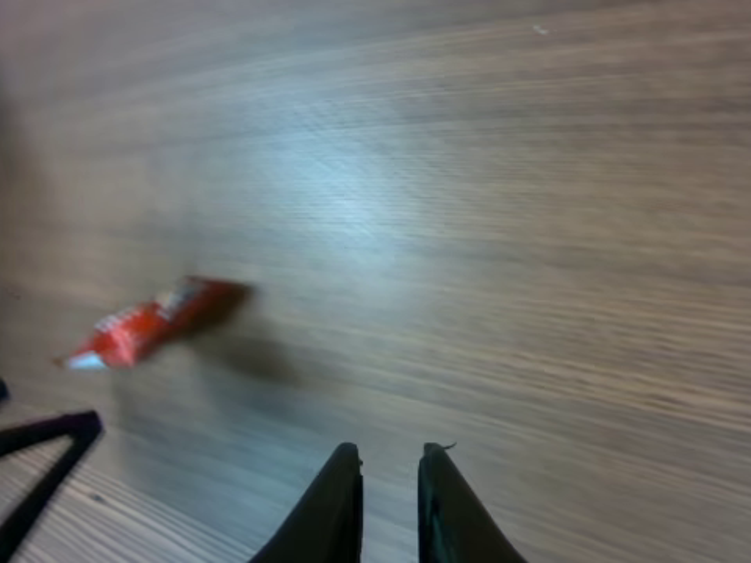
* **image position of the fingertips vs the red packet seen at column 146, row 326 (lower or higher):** lower
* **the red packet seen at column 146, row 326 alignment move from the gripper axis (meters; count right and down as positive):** -0.144, 0.076
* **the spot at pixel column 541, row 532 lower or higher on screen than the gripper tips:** lower
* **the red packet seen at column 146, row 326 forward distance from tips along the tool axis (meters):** 0.186
